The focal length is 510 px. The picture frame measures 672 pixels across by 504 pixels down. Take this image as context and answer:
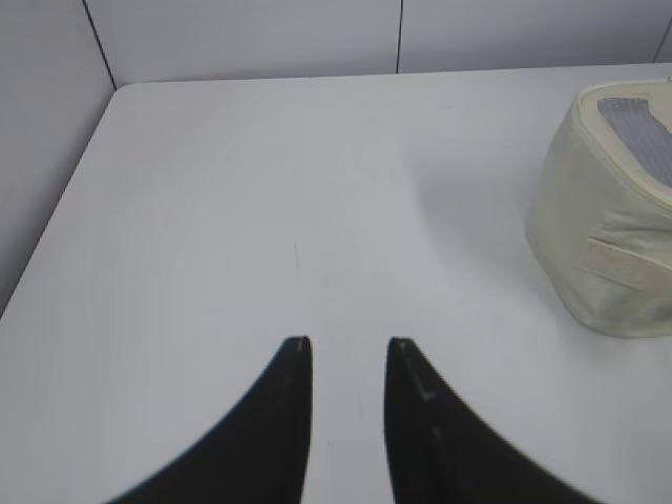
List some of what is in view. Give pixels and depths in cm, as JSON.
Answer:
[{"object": "bag", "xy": [609, 225], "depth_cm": 35.0}]

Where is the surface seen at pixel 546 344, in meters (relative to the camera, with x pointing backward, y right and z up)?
(-0.422, 0.171, -0.089)

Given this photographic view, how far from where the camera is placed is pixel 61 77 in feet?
1.958

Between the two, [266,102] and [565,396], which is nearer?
[565,396]

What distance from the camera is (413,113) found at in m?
0.659

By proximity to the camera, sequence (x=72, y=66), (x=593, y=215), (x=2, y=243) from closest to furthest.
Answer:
1. (x=593, y=215)
2. (x=2, y=243)
3. (x=72, y=66)

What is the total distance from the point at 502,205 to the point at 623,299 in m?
0.175

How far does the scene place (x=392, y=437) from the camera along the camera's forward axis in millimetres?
105

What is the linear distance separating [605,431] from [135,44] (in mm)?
700

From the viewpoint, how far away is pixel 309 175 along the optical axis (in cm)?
57.6

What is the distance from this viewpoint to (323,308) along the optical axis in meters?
0.451

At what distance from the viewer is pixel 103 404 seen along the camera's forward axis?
15.48 inches

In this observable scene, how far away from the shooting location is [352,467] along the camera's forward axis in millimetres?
357

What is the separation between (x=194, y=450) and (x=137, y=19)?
0.731m

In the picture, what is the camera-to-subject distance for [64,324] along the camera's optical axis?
0.443 m

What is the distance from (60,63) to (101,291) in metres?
0.296

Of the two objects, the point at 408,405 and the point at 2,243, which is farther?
the point at 2,243

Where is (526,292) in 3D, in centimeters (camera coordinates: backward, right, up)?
(-45.9, 16.9, -5.1)
